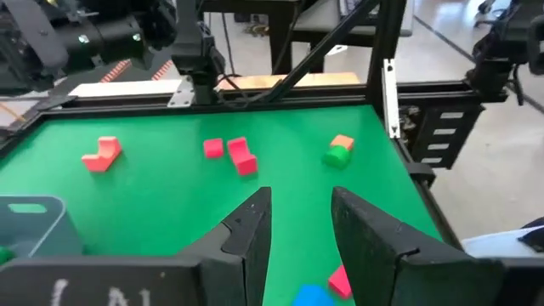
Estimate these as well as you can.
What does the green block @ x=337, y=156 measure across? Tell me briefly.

Something like 3.7 centimetres.

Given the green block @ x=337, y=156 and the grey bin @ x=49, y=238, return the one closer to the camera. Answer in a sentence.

The grey bin sits closer.

